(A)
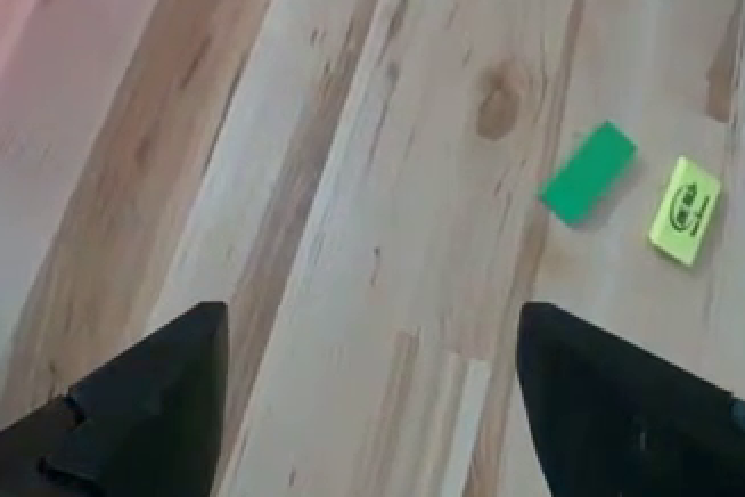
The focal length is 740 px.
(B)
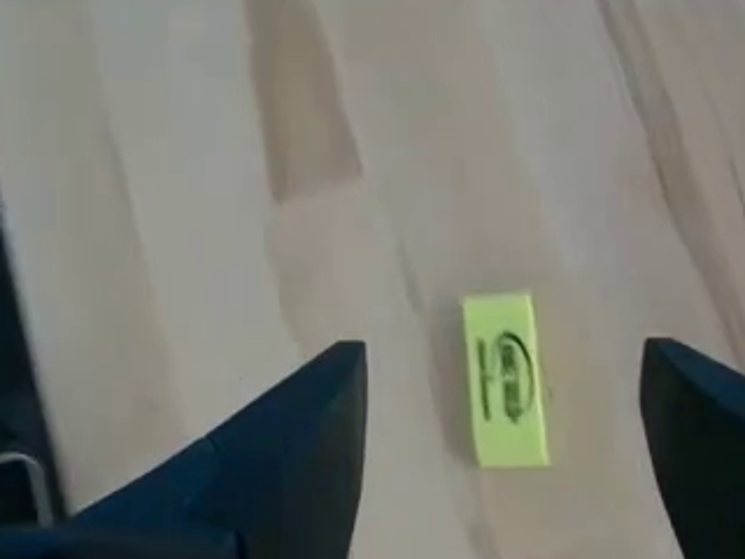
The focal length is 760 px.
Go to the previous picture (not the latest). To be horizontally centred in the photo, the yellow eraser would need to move left.
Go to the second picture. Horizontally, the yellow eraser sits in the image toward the right.
